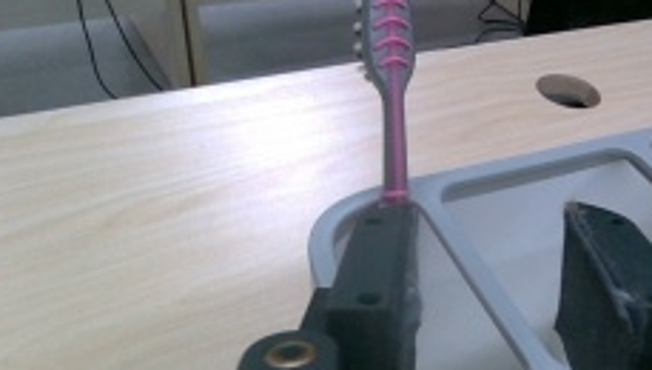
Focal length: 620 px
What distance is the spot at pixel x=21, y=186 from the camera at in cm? 34.1 cm
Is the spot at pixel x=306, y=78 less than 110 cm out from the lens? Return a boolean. true
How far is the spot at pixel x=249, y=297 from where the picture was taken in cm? 28.4 cm
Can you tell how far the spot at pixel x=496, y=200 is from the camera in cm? 18.4 cm
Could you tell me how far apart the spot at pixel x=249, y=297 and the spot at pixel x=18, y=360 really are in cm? 9.0 cm
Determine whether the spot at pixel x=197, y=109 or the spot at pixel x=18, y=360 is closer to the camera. the spot at pixel x=18, y=360
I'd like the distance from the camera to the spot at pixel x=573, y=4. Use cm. 152.6 cm
